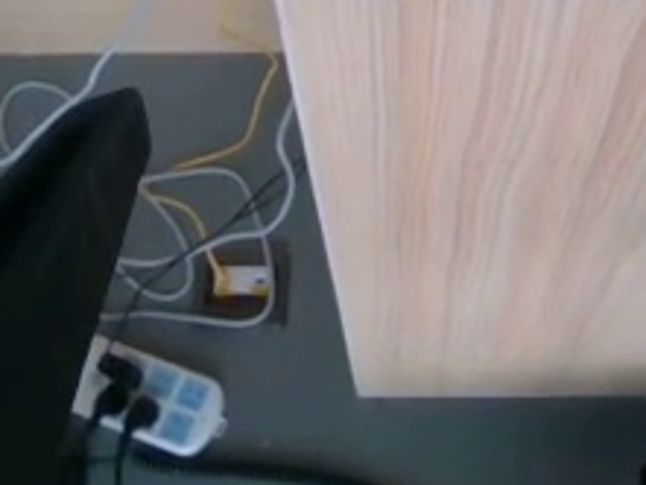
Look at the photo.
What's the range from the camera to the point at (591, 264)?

26.3 in

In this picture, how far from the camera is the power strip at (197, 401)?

41.8 in

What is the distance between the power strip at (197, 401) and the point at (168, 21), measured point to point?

17.1 in

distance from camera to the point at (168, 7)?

44.5 in

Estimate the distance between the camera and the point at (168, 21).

45.4 in

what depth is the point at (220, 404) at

41.9 in

